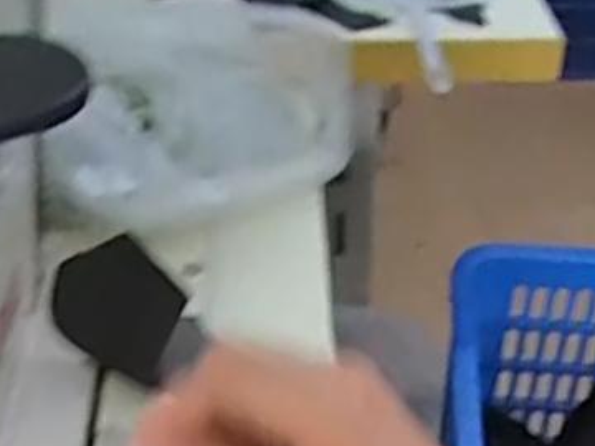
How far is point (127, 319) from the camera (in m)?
0.462
